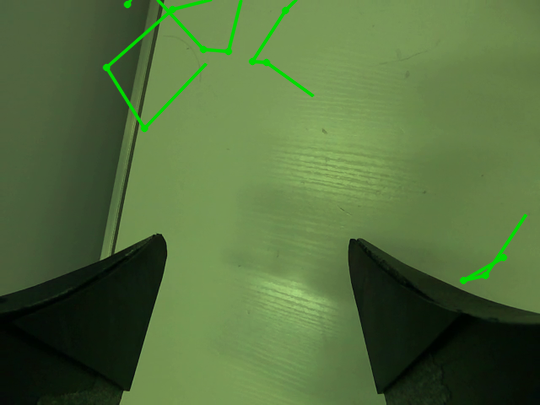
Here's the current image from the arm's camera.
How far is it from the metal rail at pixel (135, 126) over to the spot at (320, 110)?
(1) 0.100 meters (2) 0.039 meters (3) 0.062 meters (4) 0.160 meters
(4) 0.160 meters
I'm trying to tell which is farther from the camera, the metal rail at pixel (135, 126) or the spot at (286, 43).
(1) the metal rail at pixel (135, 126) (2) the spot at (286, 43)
(1) the metal rail at pixel (135, 126)
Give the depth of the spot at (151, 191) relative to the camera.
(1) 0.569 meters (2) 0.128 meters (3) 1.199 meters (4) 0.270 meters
(4) 0.270 meters
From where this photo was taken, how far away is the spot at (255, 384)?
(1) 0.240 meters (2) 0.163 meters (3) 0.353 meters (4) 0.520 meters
(1) 0.240 meters
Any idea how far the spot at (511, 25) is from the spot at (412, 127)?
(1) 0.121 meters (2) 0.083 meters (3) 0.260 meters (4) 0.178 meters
(2) 0.083 meters
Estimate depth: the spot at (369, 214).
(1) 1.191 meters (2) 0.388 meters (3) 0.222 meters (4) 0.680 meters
(3) 0.222 meters
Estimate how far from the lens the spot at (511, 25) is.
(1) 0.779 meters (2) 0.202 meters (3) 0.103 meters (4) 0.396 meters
(2) 0.202 meters
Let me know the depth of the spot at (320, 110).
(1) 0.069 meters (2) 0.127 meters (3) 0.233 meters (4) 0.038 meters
(3) 0.233 meters
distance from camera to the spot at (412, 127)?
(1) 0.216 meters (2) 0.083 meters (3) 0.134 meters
(1) 0.216 meters
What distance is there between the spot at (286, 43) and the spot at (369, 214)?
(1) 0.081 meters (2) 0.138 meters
(2) 0.138 meters
